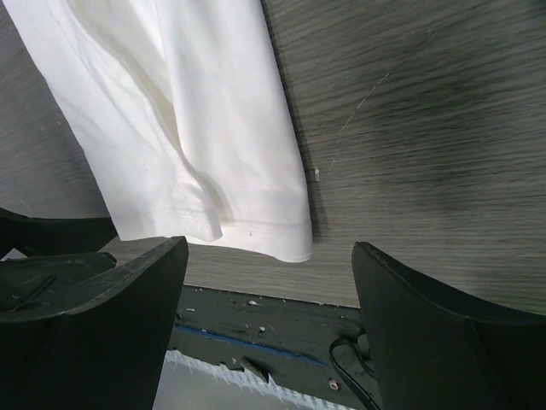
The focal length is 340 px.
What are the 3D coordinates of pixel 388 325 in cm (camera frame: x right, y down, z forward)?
(3.4, 3.6, 9.9)

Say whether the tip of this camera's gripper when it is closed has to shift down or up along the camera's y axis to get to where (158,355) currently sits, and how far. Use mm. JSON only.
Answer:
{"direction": "down", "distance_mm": 32}

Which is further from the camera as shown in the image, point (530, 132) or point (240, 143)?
point (240, 143)

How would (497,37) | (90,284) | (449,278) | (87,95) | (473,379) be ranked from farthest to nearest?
(87,95), (449,278), (497,37), (90,284), (473,379)

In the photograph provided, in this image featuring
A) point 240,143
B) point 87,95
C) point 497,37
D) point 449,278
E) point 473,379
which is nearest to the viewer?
point 473,379

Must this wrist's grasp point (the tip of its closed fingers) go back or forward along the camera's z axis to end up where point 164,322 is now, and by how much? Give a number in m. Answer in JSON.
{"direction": "back", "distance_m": 0.033}

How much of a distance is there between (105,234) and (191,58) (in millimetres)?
209

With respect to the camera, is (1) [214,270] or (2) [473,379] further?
(1) [214,270]

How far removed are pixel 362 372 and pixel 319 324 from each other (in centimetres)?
4.5

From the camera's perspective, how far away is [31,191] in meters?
0.396

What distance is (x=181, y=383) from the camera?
1.448 feet

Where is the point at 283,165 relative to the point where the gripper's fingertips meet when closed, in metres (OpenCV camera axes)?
(0.008, -0.040, 0.037)

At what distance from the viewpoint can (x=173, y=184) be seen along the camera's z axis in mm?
229

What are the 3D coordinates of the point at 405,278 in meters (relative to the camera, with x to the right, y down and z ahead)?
(0.037, 0.021, 0.094)

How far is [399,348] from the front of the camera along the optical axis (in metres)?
0.091

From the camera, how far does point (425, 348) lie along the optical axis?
75 mm

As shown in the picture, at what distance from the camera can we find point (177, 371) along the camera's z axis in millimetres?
428

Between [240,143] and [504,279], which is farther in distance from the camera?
[240,143]

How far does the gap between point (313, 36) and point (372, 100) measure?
39 millimetres

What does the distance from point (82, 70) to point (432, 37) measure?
0.227 meters

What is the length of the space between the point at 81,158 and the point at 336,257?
0.246m

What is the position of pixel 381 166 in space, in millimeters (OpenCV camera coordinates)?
(52, -18, 163)

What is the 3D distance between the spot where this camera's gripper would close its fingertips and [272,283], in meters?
0.106

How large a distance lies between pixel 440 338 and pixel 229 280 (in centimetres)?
22.0

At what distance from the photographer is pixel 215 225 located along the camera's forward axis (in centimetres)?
21.5

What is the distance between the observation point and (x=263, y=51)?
0.536ft

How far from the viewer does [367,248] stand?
125 mm
